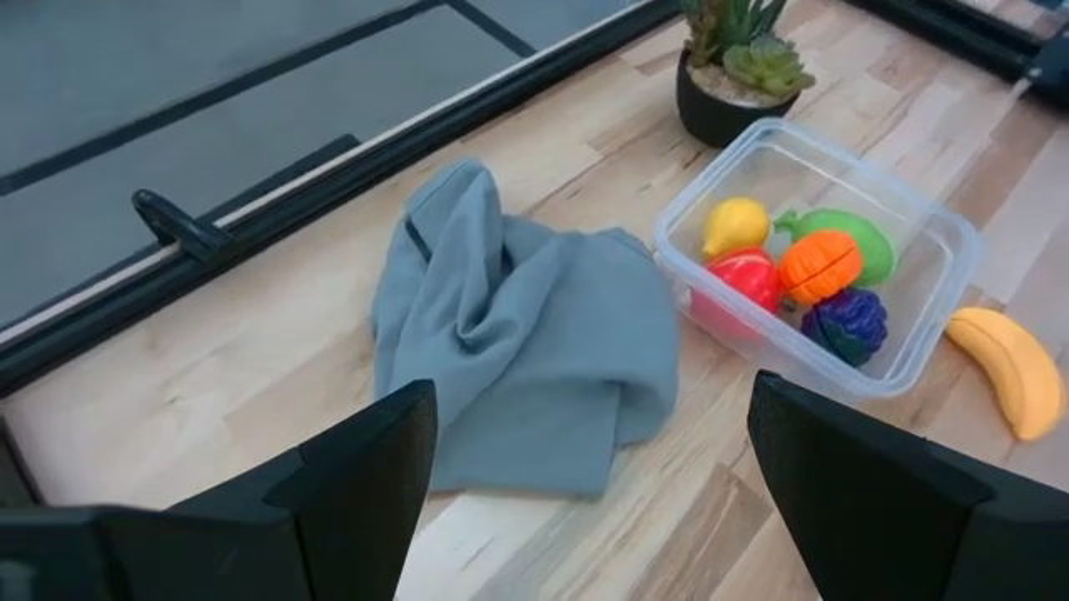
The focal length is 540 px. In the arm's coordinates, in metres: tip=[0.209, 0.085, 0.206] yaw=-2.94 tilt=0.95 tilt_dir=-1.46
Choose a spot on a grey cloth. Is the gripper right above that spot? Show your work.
Grey cloth: at (525, 309)
Where the gripper would land: (508, 569)
Offset right in the image ≈ 0.001 m
Offset up in the image ≈ 0.118 m
Image right, in the arm's axes = (cos(yaw), sin(yaw)) = (cos(-2.94), sin(-2.94)) = (-0.980, -0.200)
Image up, in the arm's axes = (-sin(yaw), cos(yaw)) = (0.200, -0.980)
Move = offset right · image right + offset up · image up = 0.001 · (-0.980, -0.200) + 0.118 · (0.200, -0.980) = (0.023, -0.116) m
Goal = tip + move = (0.209, 0.085) + (0.023, -0.116) = (0.232, -0.031) m
Length of the move = √(0.023² + (-0.116)²) = 0.118 m
Lined up (within 0.02 m)? 0.118 ≥ 0.02, so no
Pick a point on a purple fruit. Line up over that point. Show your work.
Purple fruit: at (844, 323)
Where the gripper would land: (508, 569)
Offset right in the image ≈ 0.199 m
Offset up in the image ≈ 0.132 m
Image right, in the arm's axes = (cos(yaw), sin(yaw)) = (cos(-2.94), sin(-2.94)) = (-0.980, -0.200)
Image up, in the arm's axes = (-sin(yaw), cos(yaw)) = (0.200, -0.980)
Move = offset right · image right + offset up · image up = 0.199 · (-0.980, -0.200) + 0.132 · (0.200, -0.980) = (-0.169, -0.169) m
Goal = tip + move = (0.209, 0.085) + (-0.169, -0.169) = (0.040, -0.084) m
Length of the move = √((-0.169)² + (-0.169)²) = 0.239 m
Already lined up (within 0.02 m)? 0.239 ≥ 0.02, so no
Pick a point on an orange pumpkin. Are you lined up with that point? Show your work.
Orange pumpkin: at (822, 264)
Where the gripper would land: (508, 569)
Offset right in the image ≈ 0.188 m
Offset up in the image ≈ 0.166 m
Image right, in the arm's axes = (cos(yaw), sin(yaw)) = (cos(-2.94), sin(-2.94)) = (-0.980, -0.200)
Image up, in the arm's axes = (-sin(yaw), cos(yaw)) = (0.200, -0.980)
Move = offset right · image right + offset up · image up = 0.188 · (-0.980, -0.200) + 0.166 · (0.200, -0.980) = (-0.151, -0.200) m
Goal = tip + move = (0.209, 0.085) + (-0.151, -0.200) = (0.058, -0.115) m
Length of the move = √((-0.151)² + (-0.200)²) = 0.251 m
Lined up (within 0.02 m)? 0.251 ≥ 0.02, so no
